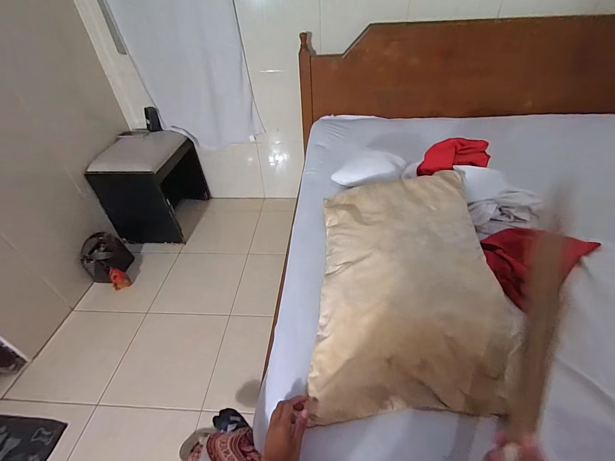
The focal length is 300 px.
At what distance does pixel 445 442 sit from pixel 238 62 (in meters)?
1.804

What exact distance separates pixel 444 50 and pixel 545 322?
4.801 feet

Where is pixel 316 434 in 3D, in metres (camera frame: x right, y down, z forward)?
(0.016, 0.368, 0.545)

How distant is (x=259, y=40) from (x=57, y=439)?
76.23 inches

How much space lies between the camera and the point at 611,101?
58.52 inches

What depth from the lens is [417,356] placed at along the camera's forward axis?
535 mm

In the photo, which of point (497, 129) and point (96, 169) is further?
point (96, 169)

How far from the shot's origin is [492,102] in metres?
1.546

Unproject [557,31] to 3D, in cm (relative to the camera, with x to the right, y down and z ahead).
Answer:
(111.1, -88.6, 134.5)

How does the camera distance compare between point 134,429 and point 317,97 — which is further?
point 317,97

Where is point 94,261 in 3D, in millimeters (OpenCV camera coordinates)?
(-1125, 167, 1598)

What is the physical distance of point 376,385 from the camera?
0.540 metres

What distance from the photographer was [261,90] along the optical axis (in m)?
1.742

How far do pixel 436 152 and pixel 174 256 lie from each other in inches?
59.92

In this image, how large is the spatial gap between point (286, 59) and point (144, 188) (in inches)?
42.99

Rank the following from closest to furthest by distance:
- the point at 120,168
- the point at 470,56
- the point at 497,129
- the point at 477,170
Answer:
the point at 477,170
the point at 497,129
the point at 470,56
the point at 120,168

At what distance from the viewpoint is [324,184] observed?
45.46 inches

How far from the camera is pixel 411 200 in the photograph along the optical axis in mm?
779

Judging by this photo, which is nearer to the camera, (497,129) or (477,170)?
(477,170)

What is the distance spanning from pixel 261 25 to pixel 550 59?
1.392 metres

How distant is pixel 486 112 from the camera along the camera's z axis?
1570mm

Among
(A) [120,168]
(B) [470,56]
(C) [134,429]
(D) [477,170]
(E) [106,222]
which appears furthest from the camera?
(E) [106,222]

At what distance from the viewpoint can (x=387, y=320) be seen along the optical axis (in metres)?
0.565
